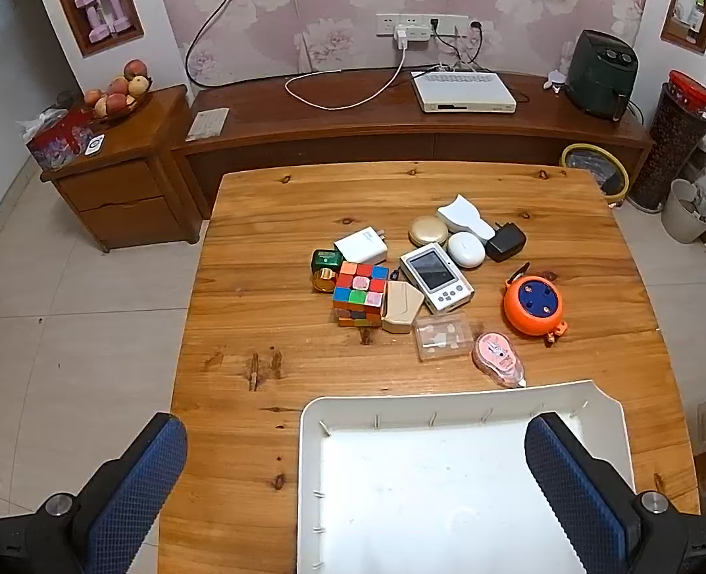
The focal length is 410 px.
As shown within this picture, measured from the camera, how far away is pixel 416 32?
4.041 ft

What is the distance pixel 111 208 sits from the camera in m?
1.26

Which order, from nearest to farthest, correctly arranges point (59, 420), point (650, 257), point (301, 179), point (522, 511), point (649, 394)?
point (522, 511), point (649, 394), point (301, 179), point (59, 420), point (650, 257)

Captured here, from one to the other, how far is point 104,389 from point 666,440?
4.753 feet

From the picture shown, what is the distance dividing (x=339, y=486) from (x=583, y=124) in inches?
54.74

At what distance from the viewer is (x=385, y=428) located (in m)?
0.41

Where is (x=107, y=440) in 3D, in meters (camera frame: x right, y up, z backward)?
(-0.775, -0.475, -1.039)

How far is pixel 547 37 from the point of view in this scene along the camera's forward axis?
1217 mm

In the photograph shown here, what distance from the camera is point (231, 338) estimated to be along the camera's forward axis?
481 millimetres

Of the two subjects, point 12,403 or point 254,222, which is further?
point 12,403

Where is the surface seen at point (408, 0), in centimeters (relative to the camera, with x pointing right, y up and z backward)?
(19.4, 100.0, -114.8)

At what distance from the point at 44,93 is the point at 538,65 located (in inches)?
111.14

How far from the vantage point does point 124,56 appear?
112.8 cm

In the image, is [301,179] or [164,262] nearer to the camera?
[301,179]

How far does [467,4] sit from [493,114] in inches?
17.48

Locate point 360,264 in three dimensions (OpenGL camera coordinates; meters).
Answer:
(0.009, 0.026, -0.466)

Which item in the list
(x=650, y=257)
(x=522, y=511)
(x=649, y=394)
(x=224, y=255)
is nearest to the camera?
(x=522, y=511)

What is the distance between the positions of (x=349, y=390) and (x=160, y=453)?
0.36 m

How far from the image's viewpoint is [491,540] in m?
0.34

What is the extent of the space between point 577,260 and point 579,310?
0.279ft

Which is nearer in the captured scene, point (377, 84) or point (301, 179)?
point (301, 179)

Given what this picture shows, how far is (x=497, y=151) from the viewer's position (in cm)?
126.5

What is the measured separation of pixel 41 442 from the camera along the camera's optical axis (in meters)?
1.02
